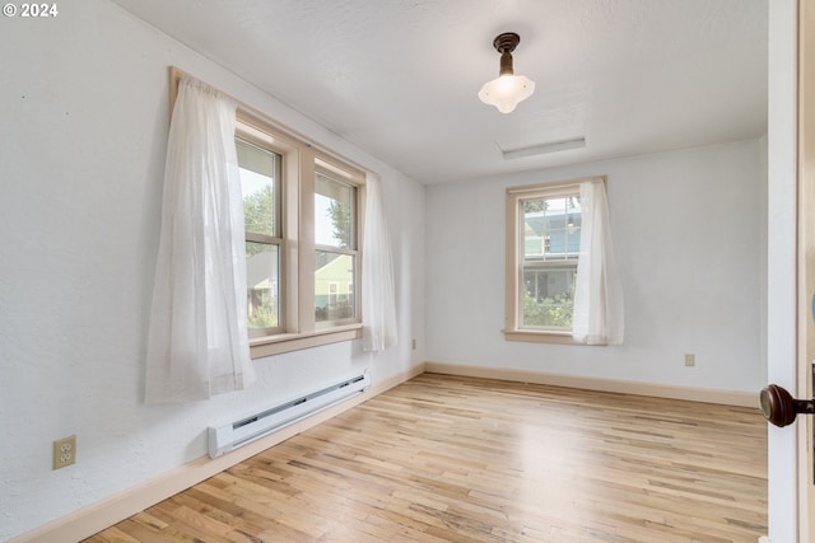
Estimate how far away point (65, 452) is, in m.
1.455
